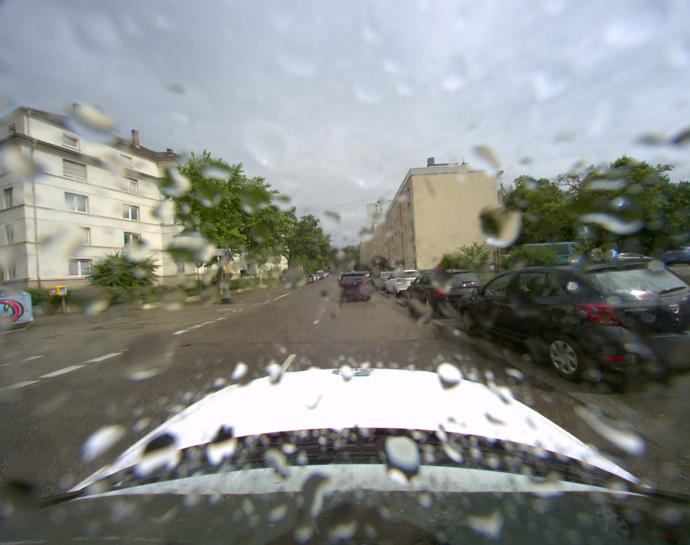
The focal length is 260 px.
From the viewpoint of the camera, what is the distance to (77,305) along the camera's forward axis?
1306 centimetres

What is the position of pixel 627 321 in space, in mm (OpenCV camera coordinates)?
(3195, 574, 2970)

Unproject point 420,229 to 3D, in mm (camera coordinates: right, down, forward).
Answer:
(10291, -6008, 37776)

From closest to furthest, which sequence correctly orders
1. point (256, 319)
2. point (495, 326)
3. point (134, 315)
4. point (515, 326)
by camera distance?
point (515, 326) → point (495, 326) → point (256, 319) → point (134, 315)

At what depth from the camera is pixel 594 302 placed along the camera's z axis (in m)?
3.10

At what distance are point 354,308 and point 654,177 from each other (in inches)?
419

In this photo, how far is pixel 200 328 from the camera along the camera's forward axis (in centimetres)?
770

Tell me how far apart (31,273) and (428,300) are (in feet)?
103

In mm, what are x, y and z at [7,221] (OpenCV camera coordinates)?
(-29277, -4146, 22079)

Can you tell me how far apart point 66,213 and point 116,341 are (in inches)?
1040

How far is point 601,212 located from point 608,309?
946cm

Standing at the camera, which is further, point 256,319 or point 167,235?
point 167,235

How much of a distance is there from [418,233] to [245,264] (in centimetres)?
3215

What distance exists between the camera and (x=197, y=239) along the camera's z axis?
17.3m

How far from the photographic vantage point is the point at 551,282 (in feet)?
12.3

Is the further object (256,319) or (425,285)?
(256,319)

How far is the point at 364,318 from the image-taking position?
869 centimetres

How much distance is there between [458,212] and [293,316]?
1381 inches

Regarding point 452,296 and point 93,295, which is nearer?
point 452,296

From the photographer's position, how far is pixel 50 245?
22257 millimetres

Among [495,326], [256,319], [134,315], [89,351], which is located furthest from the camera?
[134,315]

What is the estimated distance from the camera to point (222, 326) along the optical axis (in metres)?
7.80

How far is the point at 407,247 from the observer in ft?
146
